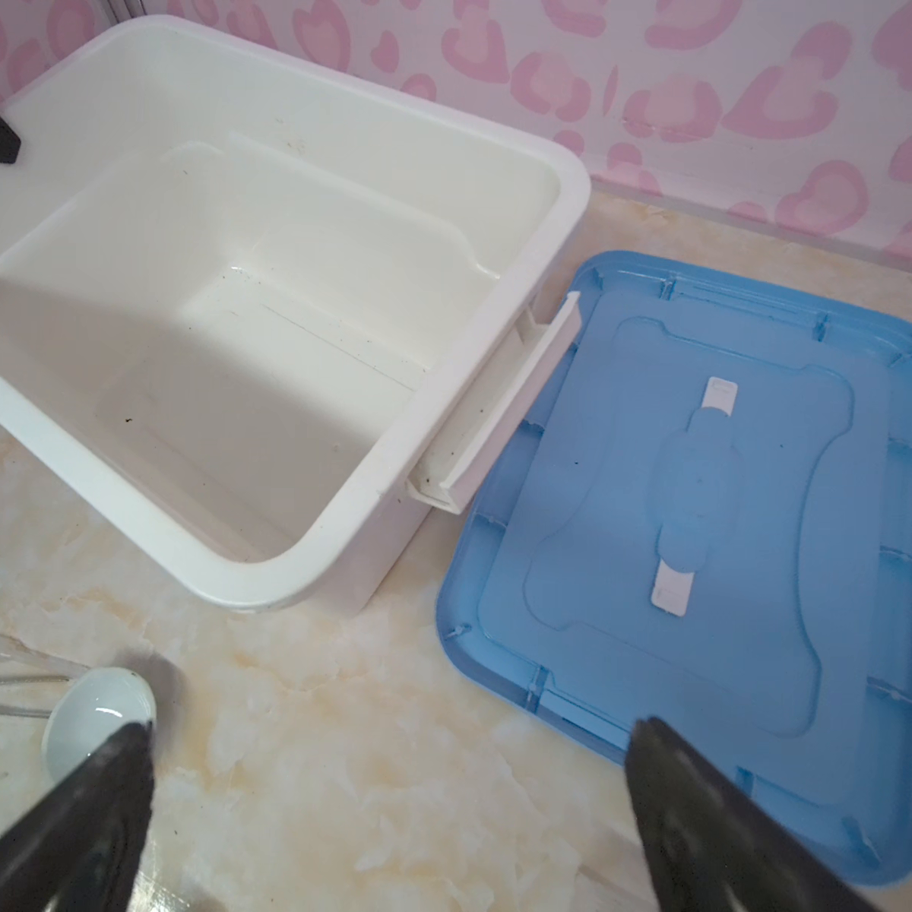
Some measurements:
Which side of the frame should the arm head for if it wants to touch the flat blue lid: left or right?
Right.
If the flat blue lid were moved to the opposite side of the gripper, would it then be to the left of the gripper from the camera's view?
Yes.
